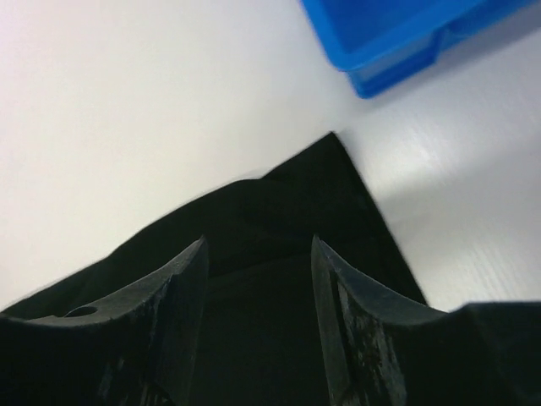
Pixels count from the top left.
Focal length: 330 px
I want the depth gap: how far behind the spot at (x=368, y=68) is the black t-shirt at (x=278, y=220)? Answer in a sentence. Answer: The depth of the black t-shirt at (x=278, y=220) minus the depth of the spot at (x=368, y=68) comes out to 7.6 cm.
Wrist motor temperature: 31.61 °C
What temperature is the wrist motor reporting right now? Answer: The wrist motor is at 31.61 °C.
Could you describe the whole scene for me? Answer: The view looks down at a pale surface with a black, cloth-like item spread across the lower middle. Two dark gripper fingers reach in from the bottom edge, over the cloth. In the upper right corner, part of a bright blue plastic bin or tray is visible.
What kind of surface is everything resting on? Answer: A plain white surface
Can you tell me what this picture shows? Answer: A dark piece of fabric lies on a white surface beneath a gripper's two black fingers, with part of a blue plastic container at the top right.
